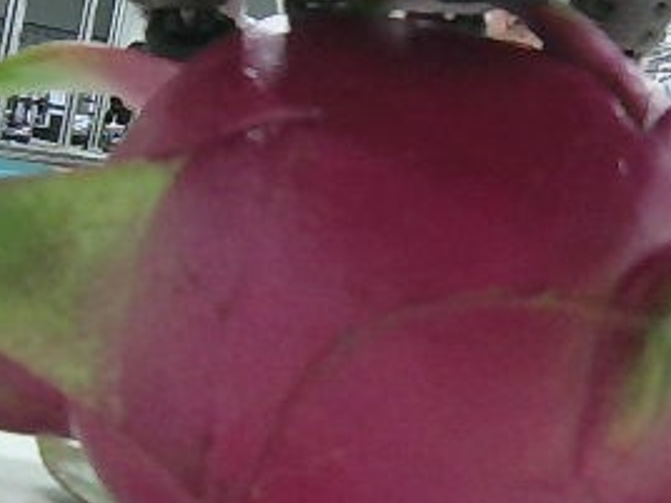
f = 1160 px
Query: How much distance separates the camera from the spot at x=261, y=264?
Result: I'd say 12.4cm.
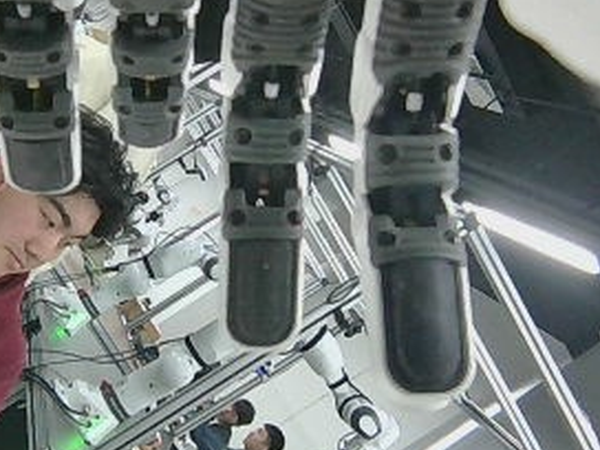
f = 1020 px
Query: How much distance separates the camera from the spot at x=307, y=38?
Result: I'd say 18.4cm.
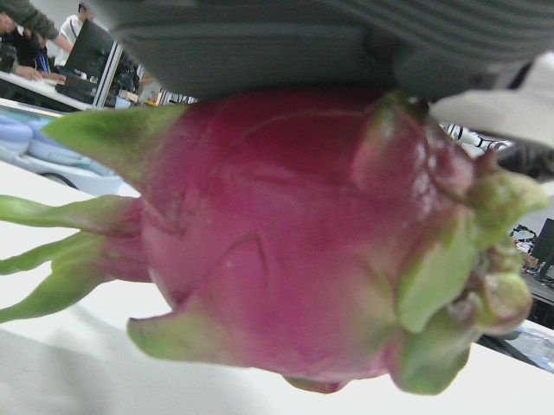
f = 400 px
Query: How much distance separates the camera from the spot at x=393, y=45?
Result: I'd say 8.1cm.
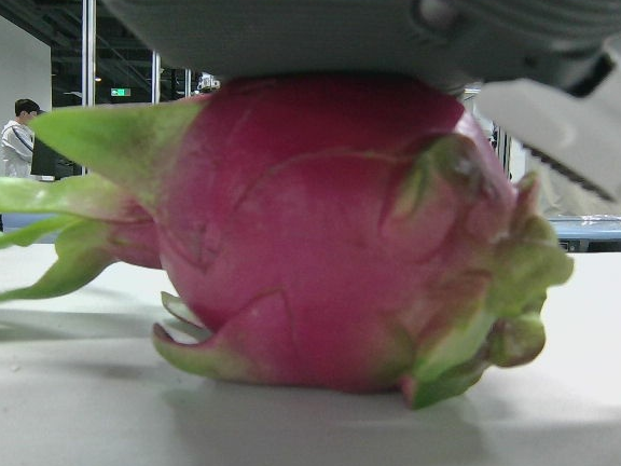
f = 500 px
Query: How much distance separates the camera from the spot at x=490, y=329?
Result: I'd say 10.7cm.
